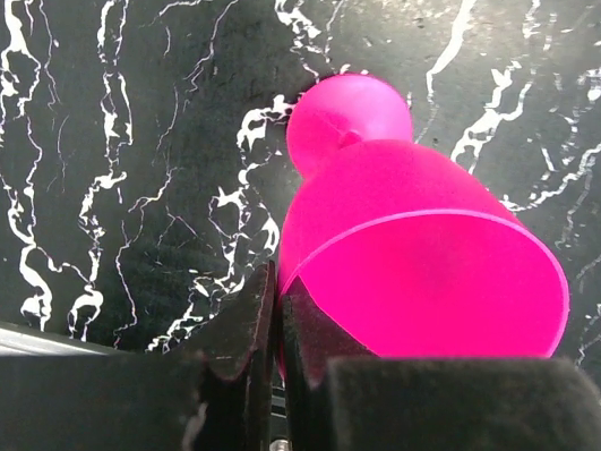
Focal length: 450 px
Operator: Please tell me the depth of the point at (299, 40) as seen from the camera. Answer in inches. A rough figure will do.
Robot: Its depth is about 10 in.
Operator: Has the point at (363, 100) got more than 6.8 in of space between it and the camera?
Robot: Yes
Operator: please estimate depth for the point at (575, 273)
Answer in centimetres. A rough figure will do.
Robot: Looks like 32 cm.
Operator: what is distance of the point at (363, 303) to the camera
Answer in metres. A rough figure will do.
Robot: About 0.17 m.
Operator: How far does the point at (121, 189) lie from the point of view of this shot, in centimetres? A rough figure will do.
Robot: Approximately 29 cm.
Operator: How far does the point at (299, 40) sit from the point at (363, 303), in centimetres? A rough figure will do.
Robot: The distance is about 16 cm.
